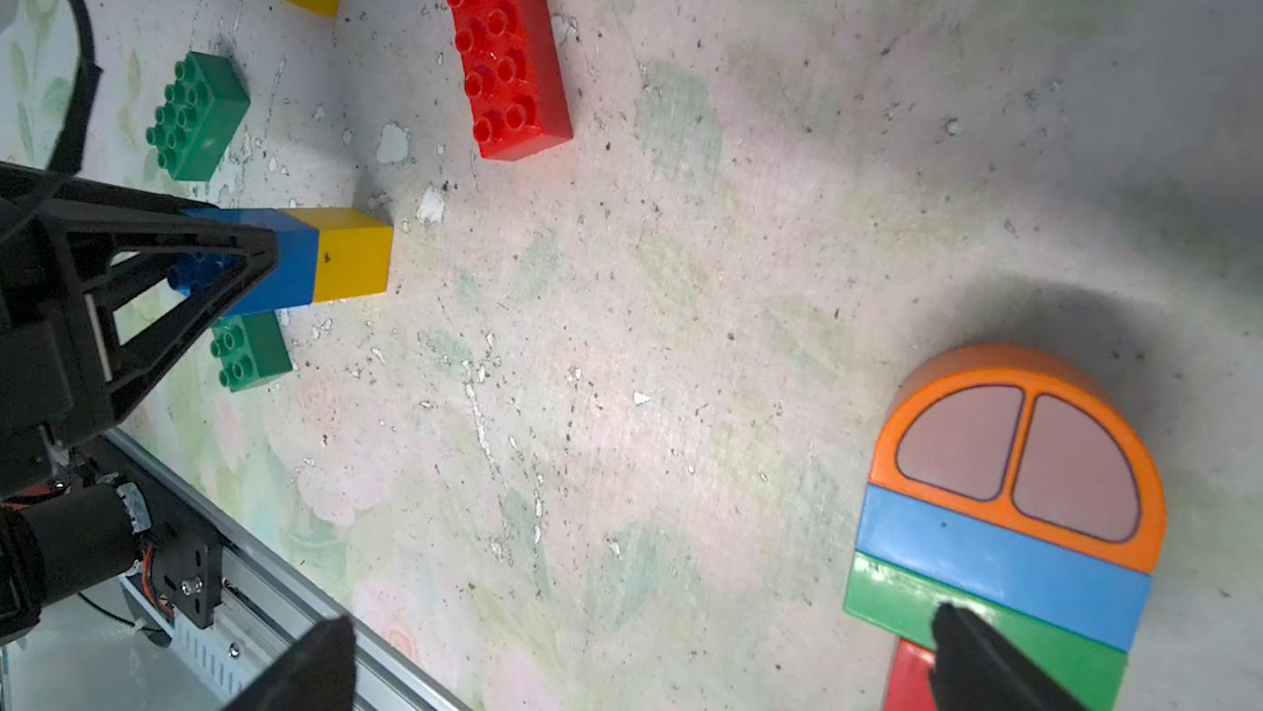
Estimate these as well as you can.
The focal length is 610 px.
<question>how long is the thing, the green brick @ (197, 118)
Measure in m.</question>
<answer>0.071</answer>
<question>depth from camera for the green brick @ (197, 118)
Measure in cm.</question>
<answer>33.4</answer>
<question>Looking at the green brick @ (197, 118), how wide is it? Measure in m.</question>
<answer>0.041</answer>
